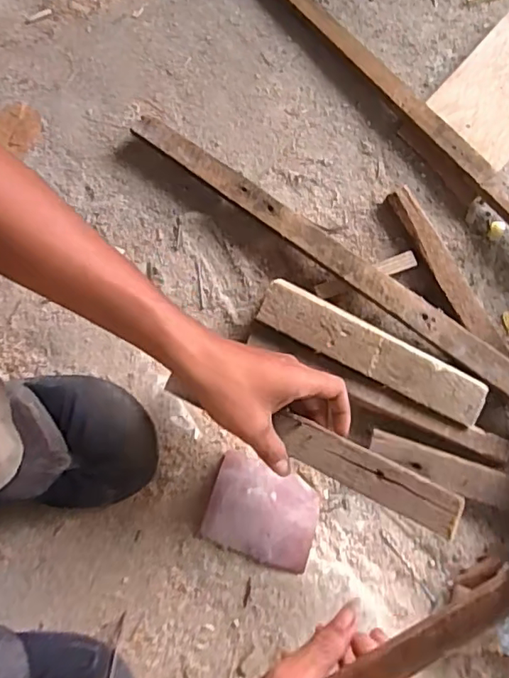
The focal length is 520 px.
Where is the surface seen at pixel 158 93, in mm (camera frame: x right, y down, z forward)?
(-123, -319, 640)

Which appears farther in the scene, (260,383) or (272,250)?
(272,250)

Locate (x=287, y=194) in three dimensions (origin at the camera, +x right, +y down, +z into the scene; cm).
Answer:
(4.0, -17.6, 59.7)

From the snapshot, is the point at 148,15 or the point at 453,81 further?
the point at 148,15

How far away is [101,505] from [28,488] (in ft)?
0.22

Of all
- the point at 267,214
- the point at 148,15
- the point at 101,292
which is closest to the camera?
the point at 101,292

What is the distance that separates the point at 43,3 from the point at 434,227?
1.991 feet

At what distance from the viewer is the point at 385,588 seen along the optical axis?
51.5 centimetres

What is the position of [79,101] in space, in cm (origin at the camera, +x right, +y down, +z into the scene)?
(-22.2, -30.7, 65.2)

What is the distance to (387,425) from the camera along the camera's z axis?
53.2 cm

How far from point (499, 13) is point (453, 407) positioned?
56.4cm

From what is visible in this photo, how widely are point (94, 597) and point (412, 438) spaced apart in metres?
0.31

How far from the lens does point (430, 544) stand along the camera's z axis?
52.2 centimetres

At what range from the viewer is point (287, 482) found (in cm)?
53.4

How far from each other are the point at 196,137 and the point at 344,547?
47.6 centimetres

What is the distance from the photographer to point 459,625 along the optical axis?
328mm

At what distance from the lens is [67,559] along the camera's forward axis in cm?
54.7

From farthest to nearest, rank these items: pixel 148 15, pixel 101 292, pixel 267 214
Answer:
1. pixel 148 15
2. pixel 267 214
3. pixel 101 292

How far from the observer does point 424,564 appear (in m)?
0.52

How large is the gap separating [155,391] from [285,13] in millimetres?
519

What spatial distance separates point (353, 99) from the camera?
61.4 cm

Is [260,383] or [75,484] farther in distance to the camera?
[75,484]

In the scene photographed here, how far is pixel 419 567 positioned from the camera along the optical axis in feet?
1.70
